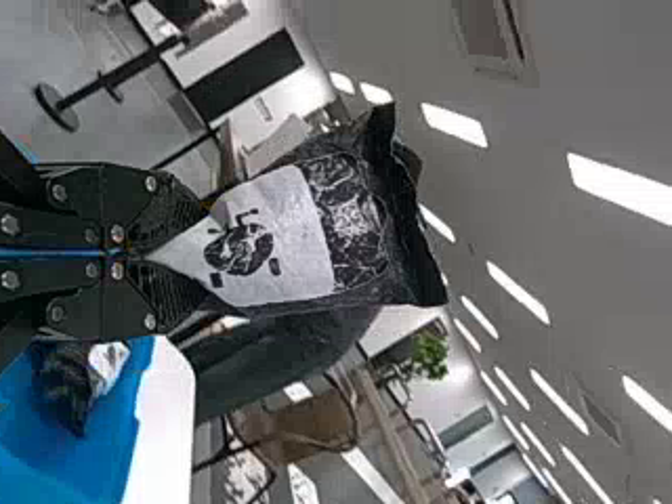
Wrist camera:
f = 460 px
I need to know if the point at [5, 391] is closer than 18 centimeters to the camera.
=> no
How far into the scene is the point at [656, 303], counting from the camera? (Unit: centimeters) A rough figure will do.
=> The camera is 306 centimeters from the point at [656, 303].
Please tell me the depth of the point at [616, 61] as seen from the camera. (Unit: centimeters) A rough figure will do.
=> Looks like 217 centimeters.
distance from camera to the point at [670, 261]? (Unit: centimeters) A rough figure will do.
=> 267 centimeters from the camera.
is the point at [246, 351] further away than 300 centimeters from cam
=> no
